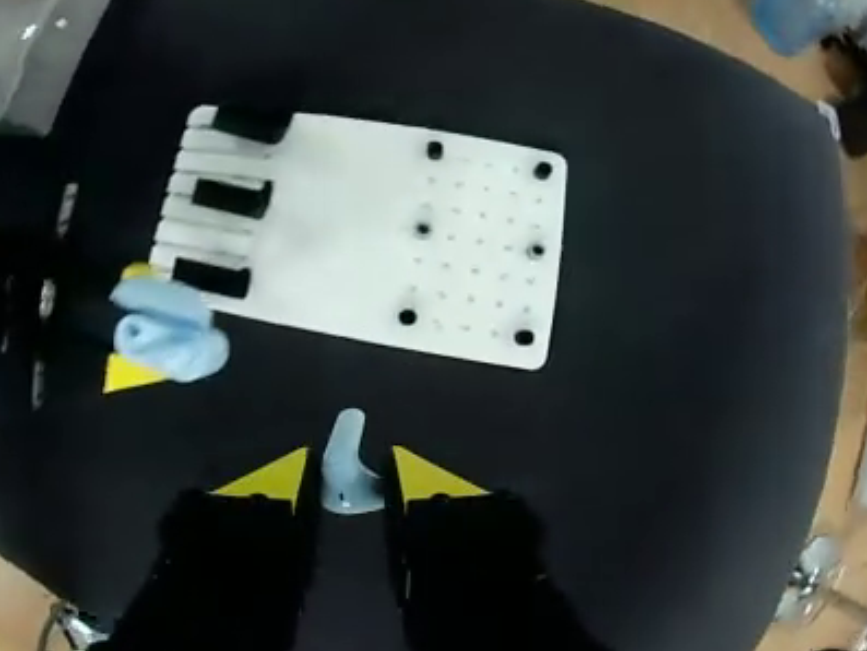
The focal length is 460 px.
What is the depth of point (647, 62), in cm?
31.9
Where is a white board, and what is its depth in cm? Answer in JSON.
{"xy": [381, 234], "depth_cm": 31.6}
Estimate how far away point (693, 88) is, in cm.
31.3
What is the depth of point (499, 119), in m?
0.324
